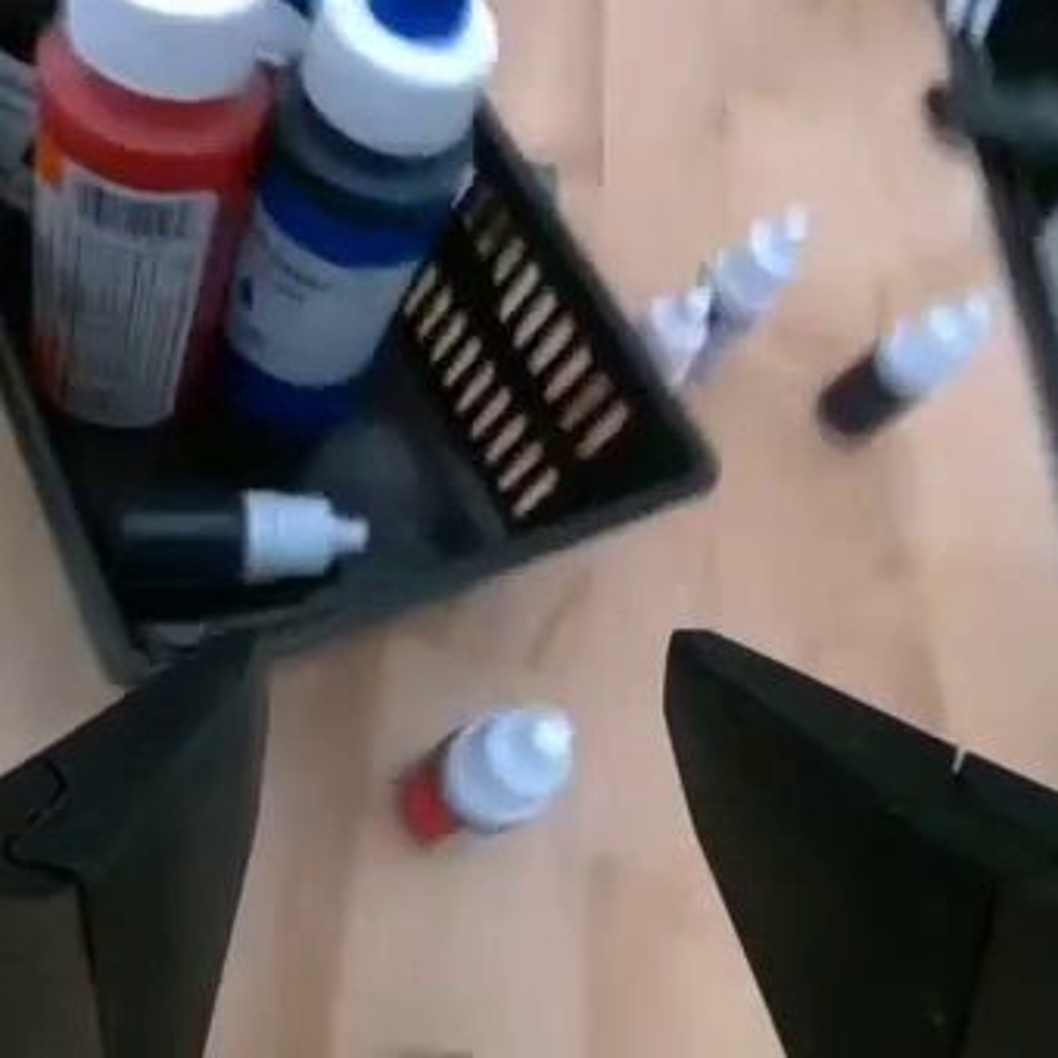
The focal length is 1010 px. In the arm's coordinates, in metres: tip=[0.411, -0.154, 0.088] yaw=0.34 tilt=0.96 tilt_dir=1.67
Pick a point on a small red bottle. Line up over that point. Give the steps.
Small red bottle: pixel (490, 770)
Where the gripper would land: (280, 869)
Offset right in the image: about 0.023 m
Offset up in the image: about 0.008 m
Image right, in the arm's axes = (cos(yaw), sin(yaw)) = (cos(0.34), sin(0.34)) = (0.943, 0.333)
Image up, in the arm's axes = (-sin(yaw), cos(yaw)) = (-0.333, 0.943)
Move = offset right * image right + offset up * image up = 0.023 * (0.943, 0.333) + 0.008 * (-0.333, 0.943) = (0.019, 0.015) m
Target = tip + move = (0.411, -0.154) + (0.019, 0.015) = (0.430, -0.139) m
Length of the move = sqrt(0.019^2 + 0.015^2) = 0.024 m
Lined up before moving (within 0.02 m)? 0.024 >= 0.02, so no
